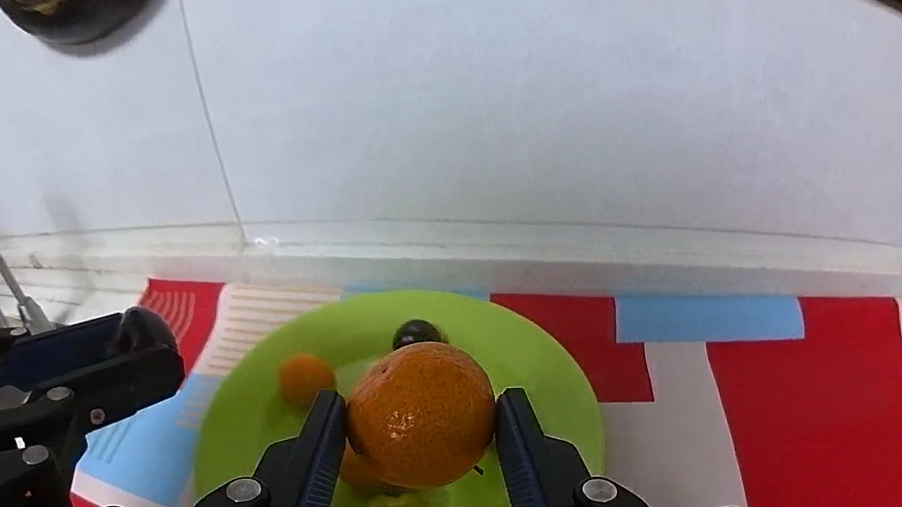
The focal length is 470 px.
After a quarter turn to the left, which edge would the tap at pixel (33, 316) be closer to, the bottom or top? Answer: bottom
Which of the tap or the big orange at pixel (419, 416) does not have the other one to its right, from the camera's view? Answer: the big orange
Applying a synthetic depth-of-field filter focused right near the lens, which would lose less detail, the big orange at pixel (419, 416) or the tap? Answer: the big orange
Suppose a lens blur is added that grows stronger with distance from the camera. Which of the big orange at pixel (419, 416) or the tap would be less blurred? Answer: the big orange
